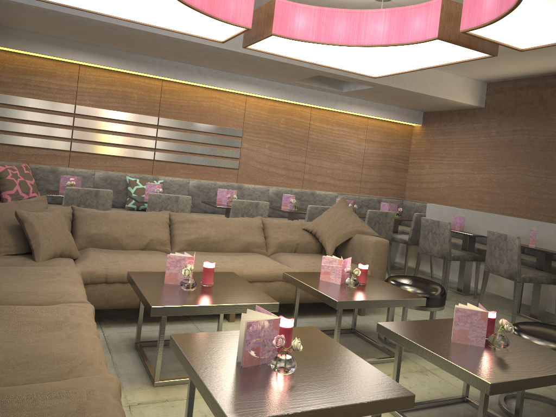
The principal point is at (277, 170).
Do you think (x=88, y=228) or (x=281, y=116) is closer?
(x=88, y=228)

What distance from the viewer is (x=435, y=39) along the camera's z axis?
2.61 meters

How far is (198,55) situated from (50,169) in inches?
76.4

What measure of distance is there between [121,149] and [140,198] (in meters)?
1.05

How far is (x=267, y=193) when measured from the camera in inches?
241

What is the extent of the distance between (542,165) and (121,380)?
4.98 m

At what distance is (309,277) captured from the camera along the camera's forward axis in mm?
3161

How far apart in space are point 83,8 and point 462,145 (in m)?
5.18

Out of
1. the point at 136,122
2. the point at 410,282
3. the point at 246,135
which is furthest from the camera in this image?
the point at 246,135

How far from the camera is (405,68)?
3407 millimetres

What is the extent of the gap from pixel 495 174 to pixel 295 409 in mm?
5322

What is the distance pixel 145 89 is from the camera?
218 inches

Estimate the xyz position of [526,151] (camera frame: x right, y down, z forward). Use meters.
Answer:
(2.91, -0.22, 5.62)

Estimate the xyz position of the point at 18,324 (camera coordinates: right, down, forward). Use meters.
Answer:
(-1.00, 0.59, 1.84)

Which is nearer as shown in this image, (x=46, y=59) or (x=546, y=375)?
(x=546, y=375)

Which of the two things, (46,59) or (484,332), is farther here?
(46,59)

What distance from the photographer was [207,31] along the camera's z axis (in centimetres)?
301

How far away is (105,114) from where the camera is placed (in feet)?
17.5

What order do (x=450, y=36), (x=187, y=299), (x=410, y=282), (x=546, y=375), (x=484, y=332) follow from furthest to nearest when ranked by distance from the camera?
(x=410, y=282) → (x=450, y=36) → (x=187, y=299) → (x=484, y=332) → (x=546, y=375)

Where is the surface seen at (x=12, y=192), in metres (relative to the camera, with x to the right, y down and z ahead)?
(-2.48, 0.20, 4.47)

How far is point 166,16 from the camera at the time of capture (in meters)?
2.79

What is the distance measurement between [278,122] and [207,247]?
298cm

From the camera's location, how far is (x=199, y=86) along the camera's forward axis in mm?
5827
